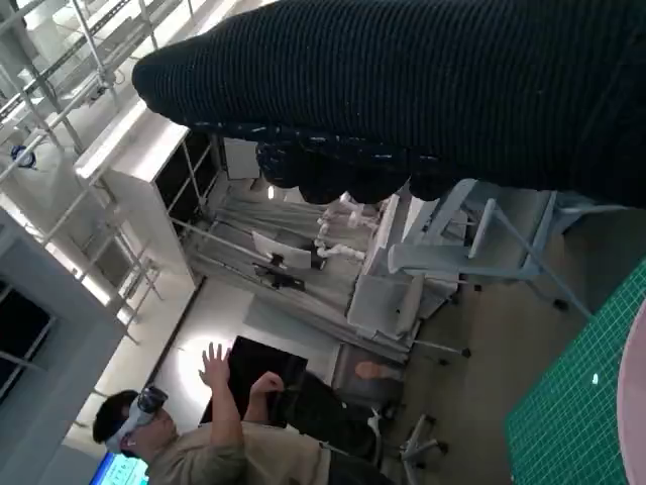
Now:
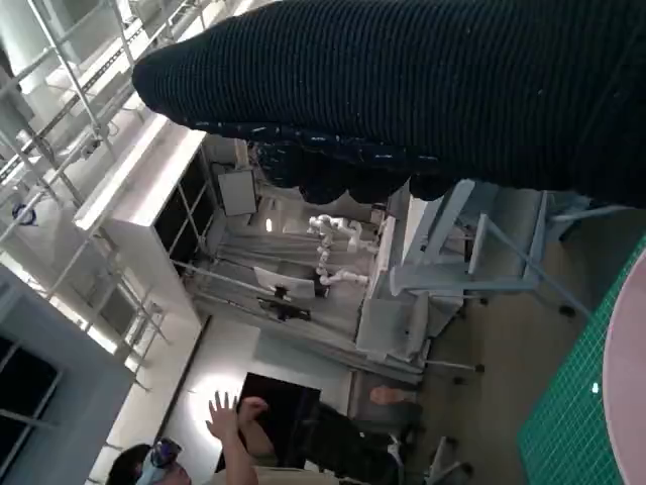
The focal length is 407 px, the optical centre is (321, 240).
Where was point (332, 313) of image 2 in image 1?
[326, 286]
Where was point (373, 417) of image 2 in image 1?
[357, 390]
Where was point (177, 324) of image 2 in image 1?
[171, 282]
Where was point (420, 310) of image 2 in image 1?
[414, 291]
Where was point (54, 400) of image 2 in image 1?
[45, 344]
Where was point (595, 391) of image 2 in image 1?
[594, 382]
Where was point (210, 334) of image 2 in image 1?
[203, 295]
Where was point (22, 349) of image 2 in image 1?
[16, 291]
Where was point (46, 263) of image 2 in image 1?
[44, 208]
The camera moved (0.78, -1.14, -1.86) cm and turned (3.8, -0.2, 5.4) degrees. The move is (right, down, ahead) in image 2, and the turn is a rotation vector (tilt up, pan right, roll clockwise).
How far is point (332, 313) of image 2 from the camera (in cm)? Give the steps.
Match in image 1: (326, 286)
Lens distortion: small
Corrected for the turn = (326, 286) rotated by (-3.8, 0.2, -5.4) degrees = (333, 313)
Disparity in x = 333 - 332 = 1 px, too small to triangulate
Depth by eye ~ 461.5 cm
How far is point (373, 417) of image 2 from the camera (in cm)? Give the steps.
Match in image 1: (357, 390)
Lens distortion: small
Corrected for the turn = (357, 390) rotated by (-3.8, 0.2, -5.4) degrees = (375, 417)
Disparity in x = 375 - 373 = 2 px, too small to triangulate
Depth by eye ~ 406.8 cm
